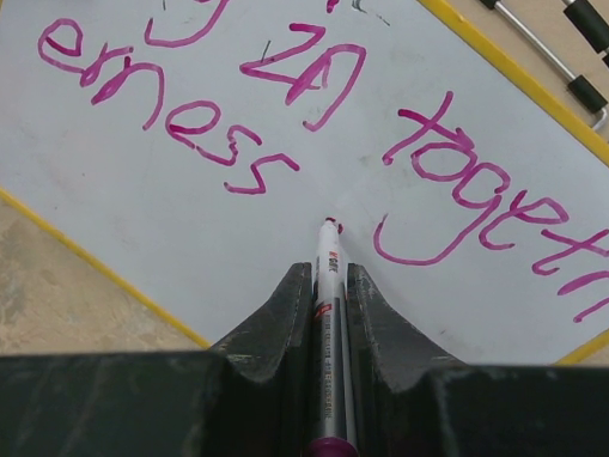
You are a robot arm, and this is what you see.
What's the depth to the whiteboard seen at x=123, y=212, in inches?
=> Approximately 9 inches.
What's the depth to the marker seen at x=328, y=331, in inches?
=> Approximately 4 inches.
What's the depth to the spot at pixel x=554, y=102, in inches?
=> Approximately 6 inches.
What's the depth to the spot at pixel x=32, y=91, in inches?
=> Approximately 9 inches.
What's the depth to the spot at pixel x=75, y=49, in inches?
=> Approximately 8 inches.
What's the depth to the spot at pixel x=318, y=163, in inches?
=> Approximately 8 inches.
